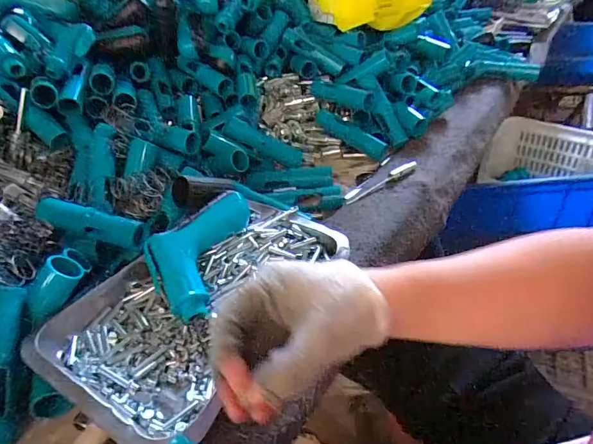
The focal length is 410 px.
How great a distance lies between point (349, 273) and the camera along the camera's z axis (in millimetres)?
251

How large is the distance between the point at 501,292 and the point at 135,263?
321mm

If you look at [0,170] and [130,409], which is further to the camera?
[0,170]

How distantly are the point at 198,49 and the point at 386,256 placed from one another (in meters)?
0.444

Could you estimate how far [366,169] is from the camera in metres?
0.602

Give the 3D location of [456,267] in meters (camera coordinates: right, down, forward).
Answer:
(0.115, 0.032, 0.291)

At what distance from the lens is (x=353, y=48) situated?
731 mm

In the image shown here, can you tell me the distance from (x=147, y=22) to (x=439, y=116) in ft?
1.626

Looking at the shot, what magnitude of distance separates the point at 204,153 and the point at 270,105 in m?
0.202

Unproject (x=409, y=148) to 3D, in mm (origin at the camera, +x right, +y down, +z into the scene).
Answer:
(167, -109, 602)

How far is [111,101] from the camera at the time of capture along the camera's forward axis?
54.3cm

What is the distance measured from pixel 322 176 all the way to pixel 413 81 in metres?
0.248

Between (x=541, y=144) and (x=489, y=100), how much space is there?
28.50 inches

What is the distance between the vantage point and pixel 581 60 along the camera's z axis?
1.681 metres

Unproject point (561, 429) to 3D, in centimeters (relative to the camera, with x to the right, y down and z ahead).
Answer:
(29.0, 22.7, 44.5)

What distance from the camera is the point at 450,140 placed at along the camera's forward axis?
0.623m

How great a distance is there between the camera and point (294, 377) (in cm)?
21.8

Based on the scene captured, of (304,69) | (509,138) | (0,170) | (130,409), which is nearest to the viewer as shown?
(130,409)

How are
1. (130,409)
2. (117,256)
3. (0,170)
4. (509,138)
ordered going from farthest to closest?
(509,138), (0,170), (117,256), (130,409)

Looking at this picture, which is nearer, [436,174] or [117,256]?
[117,256]

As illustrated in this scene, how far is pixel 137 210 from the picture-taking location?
0.427 m

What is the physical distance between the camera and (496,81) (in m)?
0.800

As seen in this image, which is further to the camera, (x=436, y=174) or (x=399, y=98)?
(x=399, y=98)
